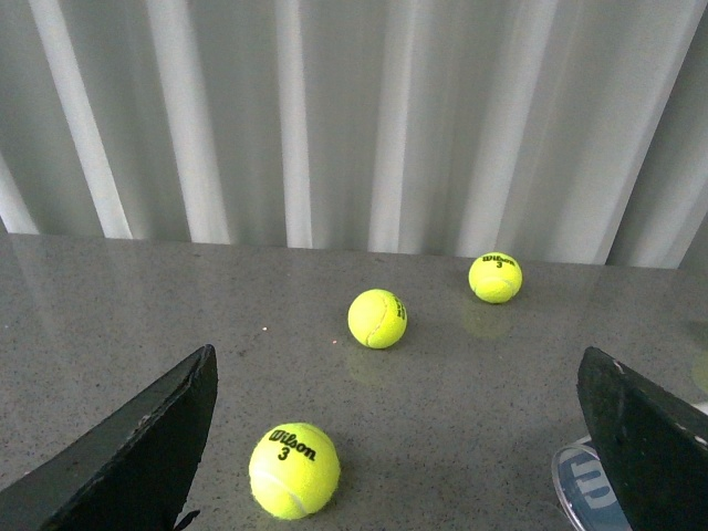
Nearer to camera: the point at (417, 467), or the point at (142, 128)? point at (417, 467)
How far is the Wilson ball located at (295, 470) from where the picture was taken (meters)? Round it. 0.31
Need depth of the point at (668, 110) from the camera. Report lengths in meters. Round it. 0.60
What's the distance from my viewpoint to the point at (397, 427) (meters)? Round it. 0.42
